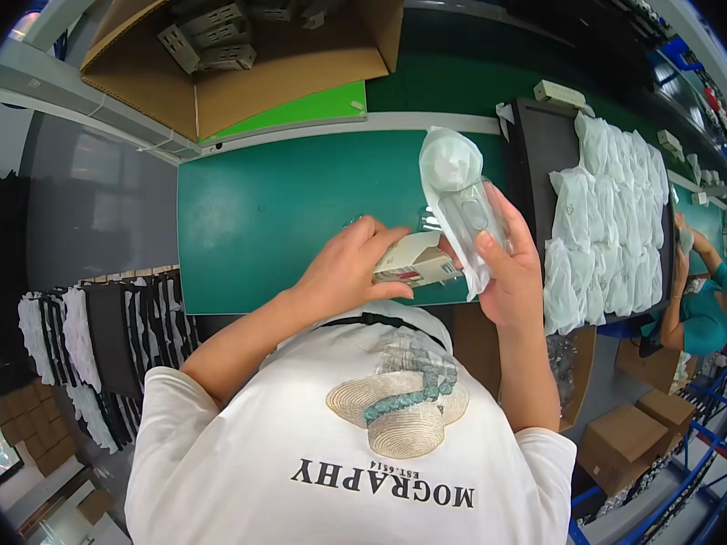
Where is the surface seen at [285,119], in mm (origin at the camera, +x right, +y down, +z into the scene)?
(-150, -296, 465)

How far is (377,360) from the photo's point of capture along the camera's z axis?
237mm

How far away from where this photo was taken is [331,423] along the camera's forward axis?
17.2 centimetres

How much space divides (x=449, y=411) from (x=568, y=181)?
0.405 m

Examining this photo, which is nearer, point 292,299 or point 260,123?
point 292,299

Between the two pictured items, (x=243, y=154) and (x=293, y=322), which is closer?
(x=293, y=322)

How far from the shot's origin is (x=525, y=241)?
0.709 ft

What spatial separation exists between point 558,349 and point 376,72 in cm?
105.6

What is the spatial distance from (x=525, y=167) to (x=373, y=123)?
28.9 centimetres

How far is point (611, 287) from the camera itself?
0.378 metres

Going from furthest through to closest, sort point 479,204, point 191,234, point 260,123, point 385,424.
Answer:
point 191,234, point 260,123, point 479,204, point 385,424

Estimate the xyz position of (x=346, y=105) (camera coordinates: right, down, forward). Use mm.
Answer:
(-32, -318, 463)

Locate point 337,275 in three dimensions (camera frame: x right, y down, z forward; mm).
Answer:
(-25, 3, 272)

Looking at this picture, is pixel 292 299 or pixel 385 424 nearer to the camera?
pixel 385 424

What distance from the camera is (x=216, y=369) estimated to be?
0.259 metres

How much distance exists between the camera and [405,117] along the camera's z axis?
48.1 cm

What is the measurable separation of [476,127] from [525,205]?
20.1cm

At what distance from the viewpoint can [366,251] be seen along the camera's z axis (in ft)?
0.913

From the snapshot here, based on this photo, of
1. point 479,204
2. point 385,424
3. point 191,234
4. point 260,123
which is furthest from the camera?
point 191,234

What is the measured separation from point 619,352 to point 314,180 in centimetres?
198.5

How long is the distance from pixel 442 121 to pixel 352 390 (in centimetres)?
51.0

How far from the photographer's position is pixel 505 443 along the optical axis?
181mm

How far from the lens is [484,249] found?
0.218 meters
